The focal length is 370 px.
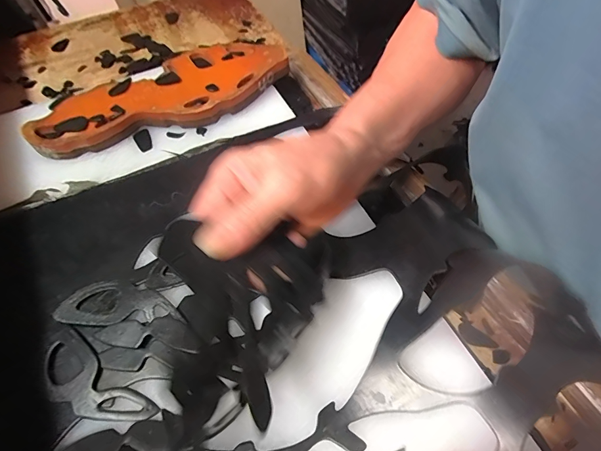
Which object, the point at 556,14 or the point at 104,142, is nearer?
the point at 556,14

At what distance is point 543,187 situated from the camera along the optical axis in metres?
0.229

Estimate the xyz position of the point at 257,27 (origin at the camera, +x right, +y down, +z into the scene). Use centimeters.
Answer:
(-6.5, -31.4, 63.9)

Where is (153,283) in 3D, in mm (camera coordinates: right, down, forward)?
(-126, 52, 338)

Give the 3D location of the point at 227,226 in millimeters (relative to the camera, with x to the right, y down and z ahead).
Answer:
(-42, 2, 229)

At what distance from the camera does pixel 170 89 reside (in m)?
0.469

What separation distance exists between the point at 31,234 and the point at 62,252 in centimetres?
4.0

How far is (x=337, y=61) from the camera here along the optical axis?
1650 mm

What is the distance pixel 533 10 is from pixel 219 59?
0.371 m

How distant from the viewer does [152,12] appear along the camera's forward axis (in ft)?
2.211

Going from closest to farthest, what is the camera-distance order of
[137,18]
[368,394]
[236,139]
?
[368,394] < [236,139] < [137,18]

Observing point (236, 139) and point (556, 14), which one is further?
point (236, 139)

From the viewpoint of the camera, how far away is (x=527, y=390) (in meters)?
0.217

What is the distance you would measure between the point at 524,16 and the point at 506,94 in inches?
1.69

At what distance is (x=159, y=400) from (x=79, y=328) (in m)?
0.095

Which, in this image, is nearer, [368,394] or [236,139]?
[368,394]

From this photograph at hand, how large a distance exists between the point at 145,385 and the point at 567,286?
318 mm

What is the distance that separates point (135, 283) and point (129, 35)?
475mm

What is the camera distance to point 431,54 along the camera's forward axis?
0.327 m

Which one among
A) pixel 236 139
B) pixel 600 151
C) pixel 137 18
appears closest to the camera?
pixel 600 151

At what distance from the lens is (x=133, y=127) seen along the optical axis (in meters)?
0.459

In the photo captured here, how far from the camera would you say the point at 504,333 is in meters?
0.306

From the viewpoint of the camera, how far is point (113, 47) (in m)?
0.626
